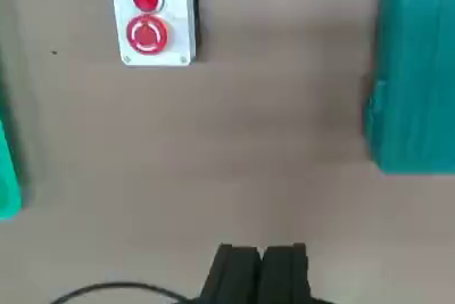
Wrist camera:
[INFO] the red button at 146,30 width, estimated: 4 centimetres
